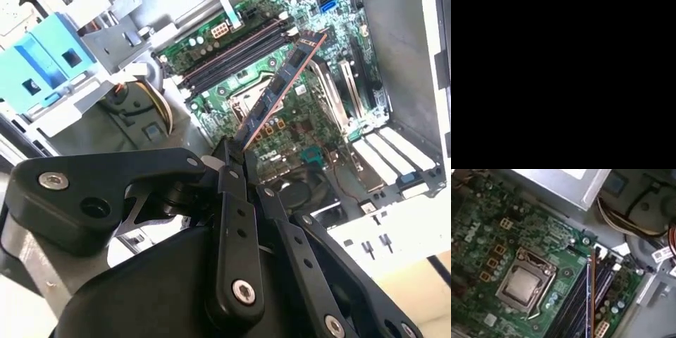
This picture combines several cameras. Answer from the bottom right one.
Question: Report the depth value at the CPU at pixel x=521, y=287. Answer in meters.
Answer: ~0.400 m

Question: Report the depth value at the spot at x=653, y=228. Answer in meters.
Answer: ~0.405 m

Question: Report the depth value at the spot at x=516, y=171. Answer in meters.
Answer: ~0.262 m

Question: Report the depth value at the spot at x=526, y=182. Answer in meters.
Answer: ~0.297 m

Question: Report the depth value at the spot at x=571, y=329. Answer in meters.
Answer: ~0.396 m

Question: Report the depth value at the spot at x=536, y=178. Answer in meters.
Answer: ~0.258 m

